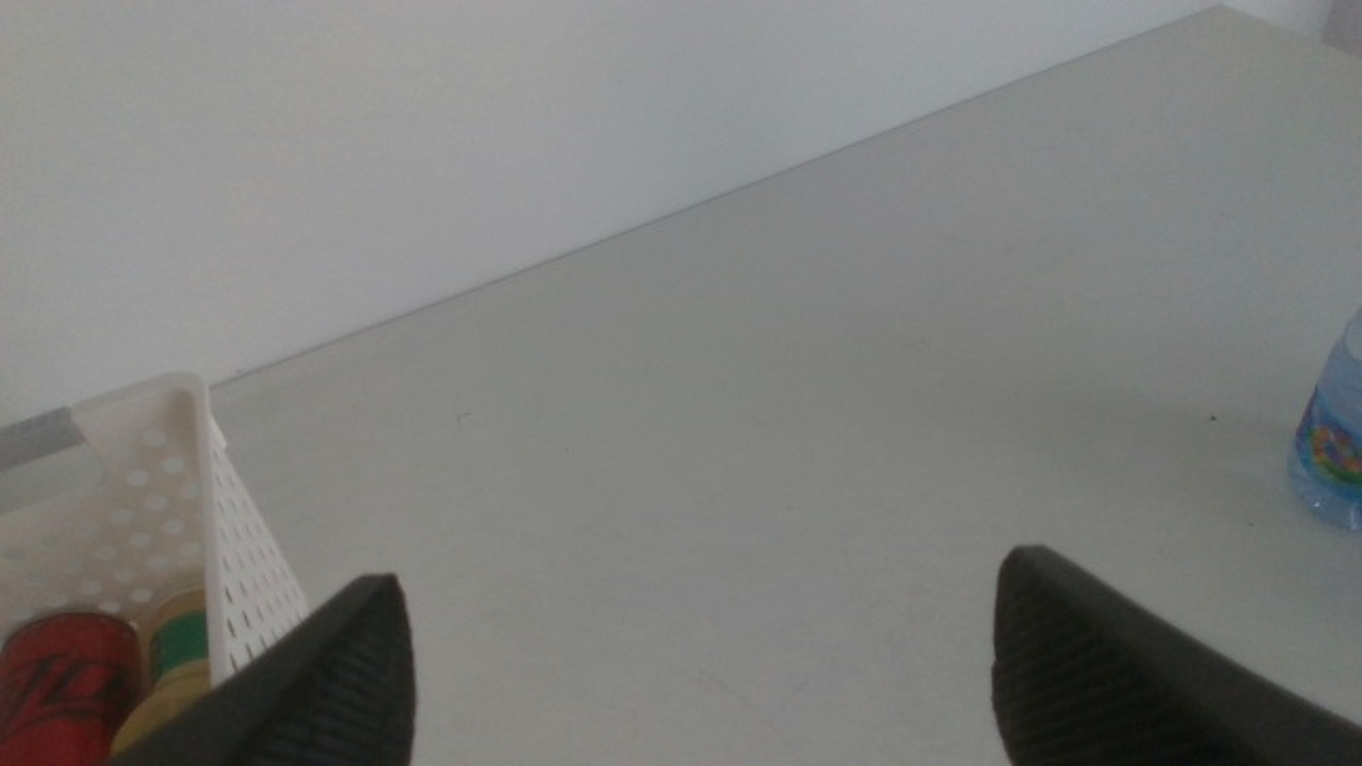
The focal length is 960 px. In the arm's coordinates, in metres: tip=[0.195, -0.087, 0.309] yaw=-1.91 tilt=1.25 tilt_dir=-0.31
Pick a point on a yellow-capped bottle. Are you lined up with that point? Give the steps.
Yellow-capped bottle: at (175, 652)
Spot straight below the gripper: below the picture
Offset right in the picture: about -0.245 m
Offset up in the picture: about 0.173 m
Picture right, in the arm's axes = (cos(yaw), sin(yaw)) = (cos(-1.91), sin(-1.91)) = (-0.333, -0.943)
Picture up, in the arm's axes = (-sin(yaw), cos(yaw)) = (0.943, -0.333)
Move = offset right * picture right + offset up * picture up = -0.245 * (-0.333, -0.943) + 0.173 * (0.943, -0.333) = (0.245, 0.173) m
Goal = tip + move = (0.195, -0.087) + (0.245, 0.173) = (0.440, 0.086) m
Length of the move = sqrt(0.245^2 + 0.173^2) = 0.300 m
Lined up (within 0.02 m)? 0.300 >= 0.02, so no
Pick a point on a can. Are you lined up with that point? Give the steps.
Can: at (60, 664)
Spot straight below the gripper: below the picture
Offset right in the picture: about -0.286 m
Offset up in the picture: about 0.165 m
Picture right, in the arm's axes = (cos(yaw), sin(yaw)) = (cos(-1.91), sin(-1.91)) = (-0.333, -0.943)
Picture up, in the arm's axes = (-sin(yaw), cos(yaw)) = (0.943, -0.333)
Move = offset right * picture right + offset up * picture up = -0.286 * (-0.333, -0.943) + 0.165 * (0.943, -0.333) = (0.251, 0.215) m
Goal = tip + move = (0.195, -0.087) + (0.251, 0.215) = (0.446, 0.128) m
Length of the move = sqrt(0.251^2 + 0.215^2) = 0.330 m
Lined up (within 0.02 m)? 0.330 >= 0.02, so no
